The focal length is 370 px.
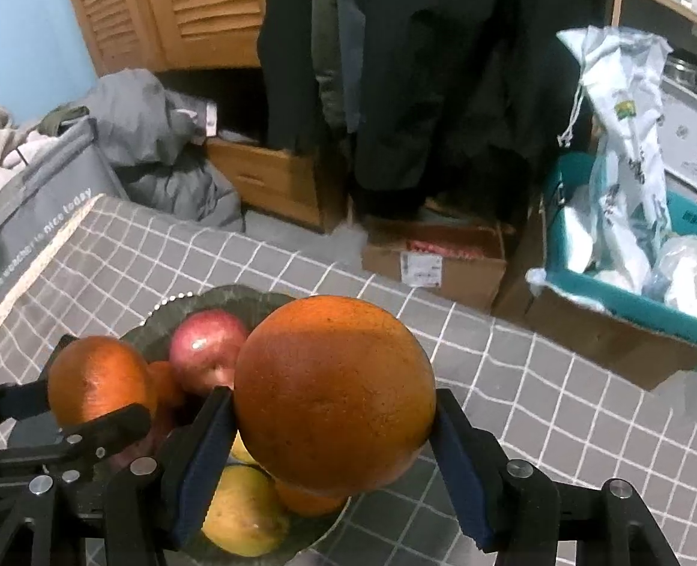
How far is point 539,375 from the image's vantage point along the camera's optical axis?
26.7cm

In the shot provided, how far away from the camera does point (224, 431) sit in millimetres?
93

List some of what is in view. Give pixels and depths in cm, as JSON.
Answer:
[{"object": "bowl", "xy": [155, 334], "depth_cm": 30.2}]

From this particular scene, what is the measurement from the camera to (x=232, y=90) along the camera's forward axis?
894 millimetres

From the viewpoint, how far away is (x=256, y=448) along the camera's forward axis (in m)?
0.096

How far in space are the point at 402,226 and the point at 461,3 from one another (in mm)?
460

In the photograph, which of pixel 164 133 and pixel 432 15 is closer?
pixel 432 15

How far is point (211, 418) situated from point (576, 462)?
0.926 feet

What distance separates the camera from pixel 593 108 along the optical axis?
1.029 ft

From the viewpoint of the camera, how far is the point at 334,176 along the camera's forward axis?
811mm

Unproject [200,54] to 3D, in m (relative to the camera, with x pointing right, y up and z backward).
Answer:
(-0.304, 0.488, -0.628)

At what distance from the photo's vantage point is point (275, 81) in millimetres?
519

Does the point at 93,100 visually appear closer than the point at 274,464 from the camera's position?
No

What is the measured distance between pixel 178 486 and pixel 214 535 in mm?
169

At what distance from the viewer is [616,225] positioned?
1.280 ft

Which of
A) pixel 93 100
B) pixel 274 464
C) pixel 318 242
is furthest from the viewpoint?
pixel 318 242

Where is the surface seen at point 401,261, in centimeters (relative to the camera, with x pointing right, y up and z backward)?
(9.5, 3.9, -66.0)

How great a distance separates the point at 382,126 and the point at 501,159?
0.629ft
